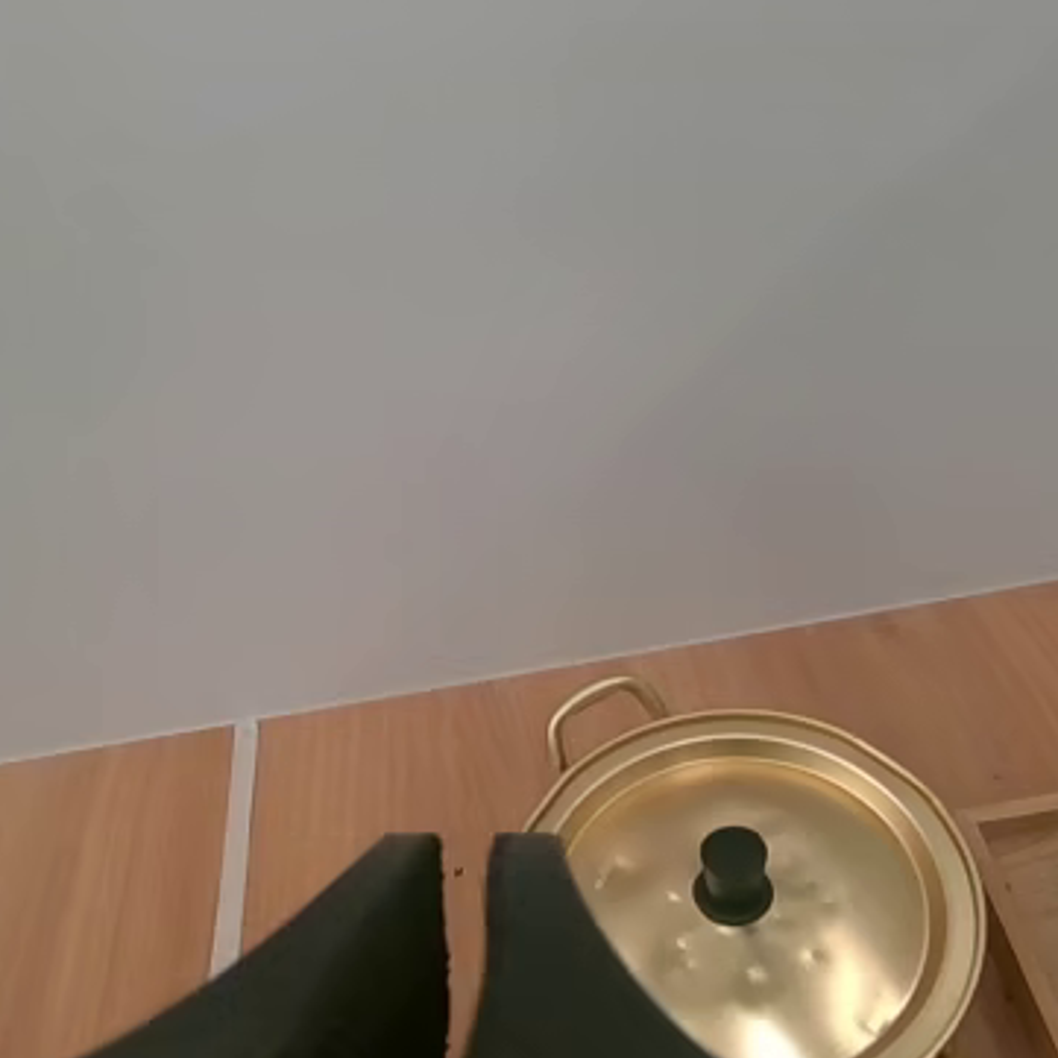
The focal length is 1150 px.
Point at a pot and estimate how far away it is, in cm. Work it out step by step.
Pixel: (783, 889)
Edges: (548, 739), (963, 1016)
Span in the image = sqrt((963 - 548)^2 + (1016 - 739)^2) = 499 px
Physical span: about 18.3 cm
Distance = focal length * physical span / span in the image = 1150 * 18.3 / 499 = 42.2 cm
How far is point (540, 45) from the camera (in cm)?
39.9
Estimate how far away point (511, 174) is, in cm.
42.8
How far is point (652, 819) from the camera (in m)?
0.439
